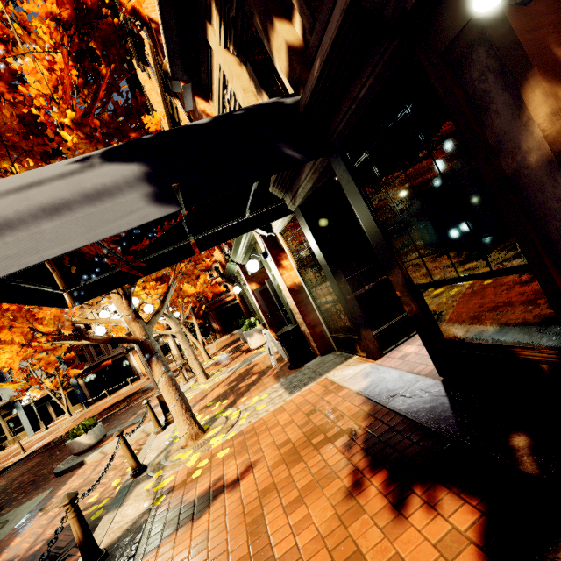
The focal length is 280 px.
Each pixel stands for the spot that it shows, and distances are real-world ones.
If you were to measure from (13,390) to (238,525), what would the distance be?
1444 inches

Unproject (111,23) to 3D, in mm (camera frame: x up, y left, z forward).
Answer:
(5213, 3419, 5684)

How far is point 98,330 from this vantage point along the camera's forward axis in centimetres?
720

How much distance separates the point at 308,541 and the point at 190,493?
7.08 ft

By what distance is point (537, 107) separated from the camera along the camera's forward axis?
159cm

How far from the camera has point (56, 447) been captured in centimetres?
1357

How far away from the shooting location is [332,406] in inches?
160

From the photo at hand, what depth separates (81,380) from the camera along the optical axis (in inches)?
1145

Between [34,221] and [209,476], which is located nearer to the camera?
[34,221]

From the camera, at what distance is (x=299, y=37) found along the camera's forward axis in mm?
3301

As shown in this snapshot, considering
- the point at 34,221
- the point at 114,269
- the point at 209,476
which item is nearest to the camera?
the point at 34,221

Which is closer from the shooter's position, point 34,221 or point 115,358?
point 34,221

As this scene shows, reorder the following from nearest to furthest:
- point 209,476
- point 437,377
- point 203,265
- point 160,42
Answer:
point 437,377 → point 209,476 → point 160,42 → point 203,265

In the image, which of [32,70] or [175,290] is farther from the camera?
[175,290]

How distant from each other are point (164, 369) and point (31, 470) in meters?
11.1

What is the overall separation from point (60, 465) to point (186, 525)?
8474mm

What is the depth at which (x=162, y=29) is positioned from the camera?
5.34m

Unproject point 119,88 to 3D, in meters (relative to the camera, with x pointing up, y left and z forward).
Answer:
(4.23, 3.53, 6.16)

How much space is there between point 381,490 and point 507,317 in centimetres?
180

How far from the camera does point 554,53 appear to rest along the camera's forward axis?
1.58 meters

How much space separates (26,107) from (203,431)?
648cm

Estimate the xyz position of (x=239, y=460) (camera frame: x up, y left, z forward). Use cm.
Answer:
(-247, 56, 385)

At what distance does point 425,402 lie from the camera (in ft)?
10.1
